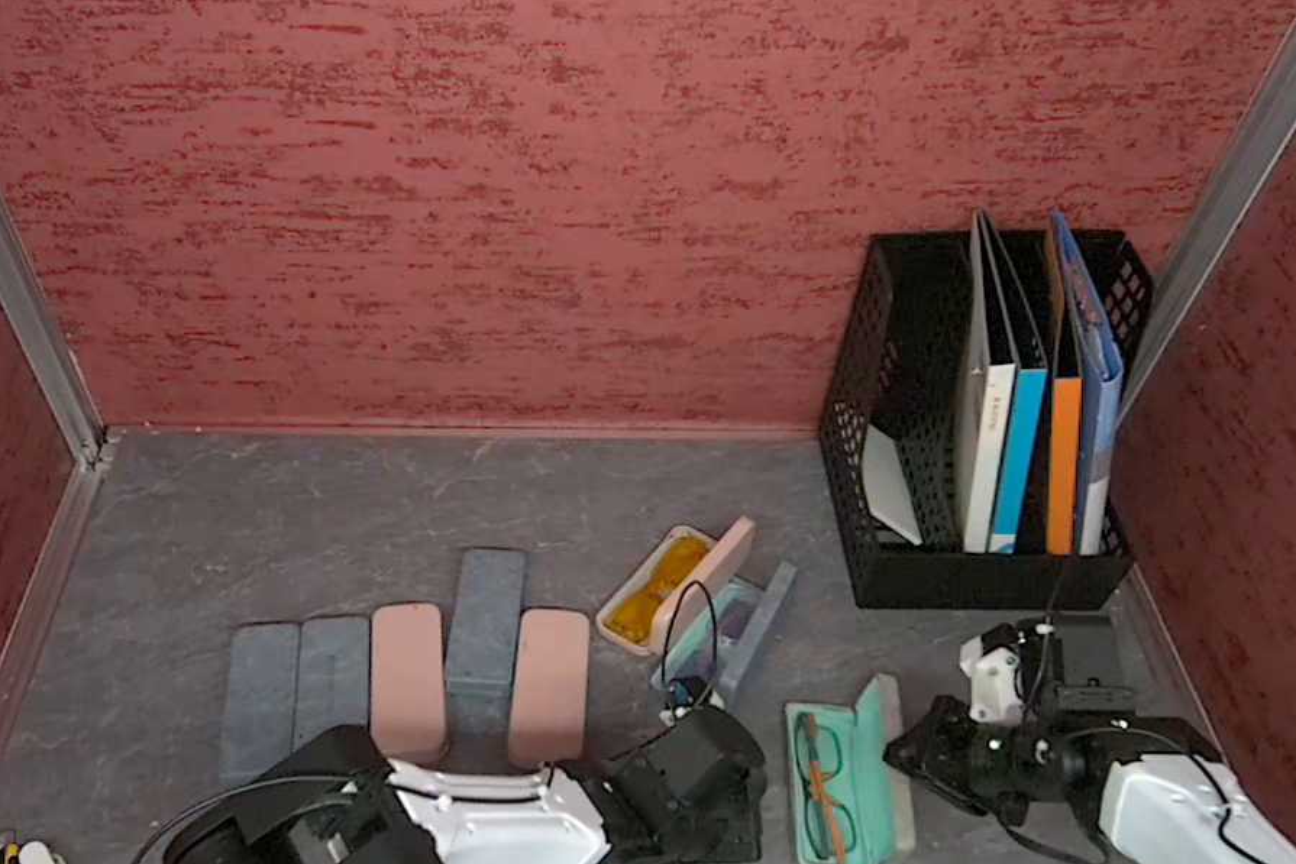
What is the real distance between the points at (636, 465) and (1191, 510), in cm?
57.7
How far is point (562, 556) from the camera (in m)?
1.121
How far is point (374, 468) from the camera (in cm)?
120.5
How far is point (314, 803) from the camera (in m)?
0.543
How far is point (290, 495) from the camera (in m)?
1.179
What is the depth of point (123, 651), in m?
1.044
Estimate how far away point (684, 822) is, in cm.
75.3
